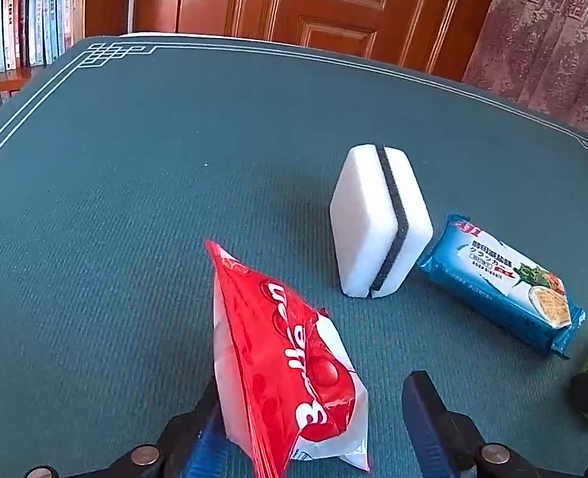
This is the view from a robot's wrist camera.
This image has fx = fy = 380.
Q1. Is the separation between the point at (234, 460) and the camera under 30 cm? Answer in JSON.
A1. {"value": true}

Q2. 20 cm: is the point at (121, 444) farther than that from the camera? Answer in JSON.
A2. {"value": false}

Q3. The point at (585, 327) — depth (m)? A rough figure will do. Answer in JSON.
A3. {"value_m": 0.18}

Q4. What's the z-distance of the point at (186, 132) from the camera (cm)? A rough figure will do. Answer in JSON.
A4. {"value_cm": 24}

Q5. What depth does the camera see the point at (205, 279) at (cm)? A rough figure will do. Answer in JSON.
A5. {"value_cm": 17}

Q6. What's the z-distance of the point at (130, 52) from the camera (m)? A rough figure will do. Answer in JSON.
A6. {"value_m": 0.34}

